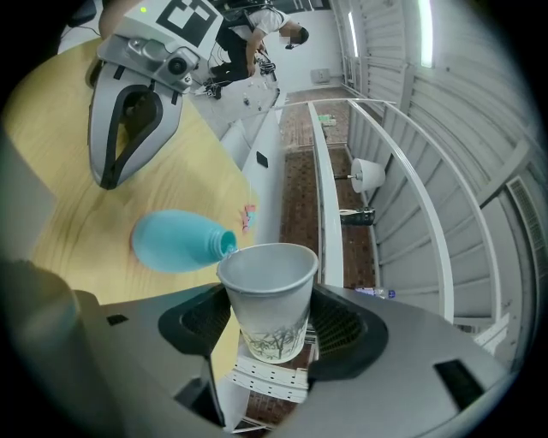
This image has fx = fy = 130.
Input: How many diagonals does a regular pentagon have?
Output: A regular pentagon has five diagonals.
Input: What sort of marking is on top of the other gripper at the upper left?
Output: A black-and-white square marker
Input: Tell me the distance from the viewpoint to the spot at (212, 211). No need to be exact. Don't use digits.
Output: Two hundred seventy-seven millimetres.
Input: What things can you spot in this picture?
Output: There is a cup held in a gripper, a blue bottle, a second robotic gripper, a wooden-looking table, white railings and a person in the background.
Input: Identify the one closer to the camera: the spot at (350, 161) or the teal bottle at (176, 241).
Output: The teal bottle at (176, 241).
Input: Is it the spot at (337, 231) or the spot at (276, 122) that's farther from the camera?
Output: The spot at (276, 122).
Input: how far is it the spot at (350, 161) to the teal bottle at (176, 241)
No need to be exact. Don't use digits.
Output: One thousand seven hundred seventeen millimetres.
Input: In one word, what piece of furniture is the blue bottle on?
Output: Table
